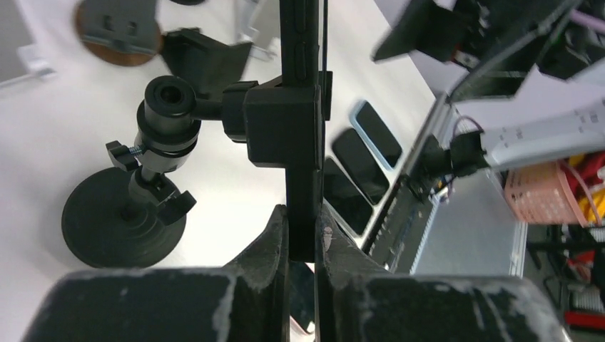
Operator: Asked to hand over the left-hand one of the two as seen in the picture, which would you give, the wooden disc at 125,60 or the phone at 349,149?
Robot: the wooden disc
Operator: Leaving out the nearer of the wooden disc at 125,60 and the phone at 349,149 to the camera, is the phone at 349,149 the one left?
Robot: yes
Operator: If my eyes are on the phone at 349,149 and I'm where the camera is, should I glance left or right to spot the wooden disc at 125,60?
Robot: left
